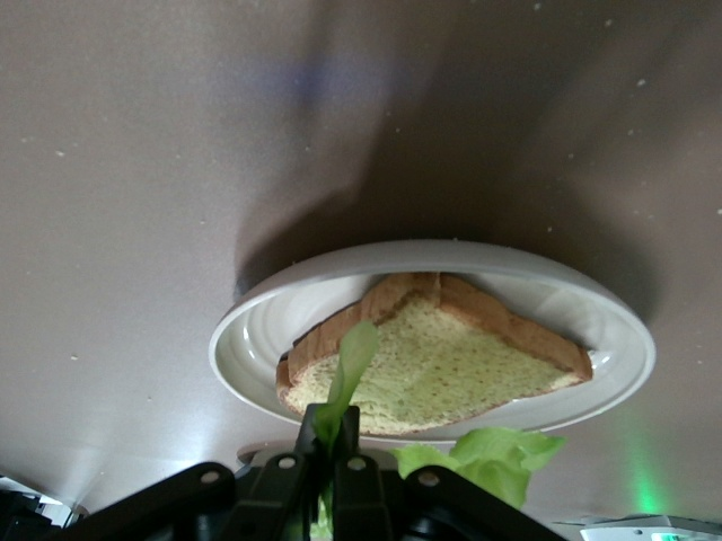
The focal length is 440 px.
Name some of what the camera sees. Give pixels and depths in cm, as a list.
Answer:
- slice [452,361]: 19.1 cm

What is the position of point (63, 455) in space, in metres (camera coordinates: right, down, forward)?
(-0.380, 0.233, 0.547)

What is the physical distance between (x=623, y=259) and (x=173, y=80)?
0.167 m

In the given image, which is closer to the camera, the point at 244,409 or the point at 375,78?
the point at 375,78

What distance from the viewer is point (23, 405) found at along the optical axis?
14.85 inches

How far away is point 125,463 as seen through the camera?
56.3 cm

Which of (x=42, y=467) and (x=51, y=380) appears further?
(x=42, y=467)

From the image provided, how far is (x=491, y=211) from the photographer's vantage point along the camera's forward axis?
0.151 meters

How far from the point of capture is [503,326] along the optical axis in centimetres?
17.6

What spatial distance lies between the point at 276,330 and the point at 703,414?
0.970 ft

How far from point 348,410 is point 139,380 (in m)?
0.222

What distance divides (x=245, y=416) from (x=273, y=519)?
0.294m

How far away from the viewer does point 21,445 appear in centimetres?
51.2

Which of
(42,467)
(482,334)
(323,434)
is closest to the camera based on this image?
(323,434)

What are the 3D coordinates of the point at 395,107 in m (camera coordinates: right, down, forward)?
(0.009, -0.046, 0.120)

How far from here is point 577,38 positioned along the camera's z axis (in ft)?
0.336

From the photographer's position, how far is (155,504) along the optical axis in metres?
0.099

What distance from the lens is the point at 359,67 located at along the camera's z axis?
0.112 meters
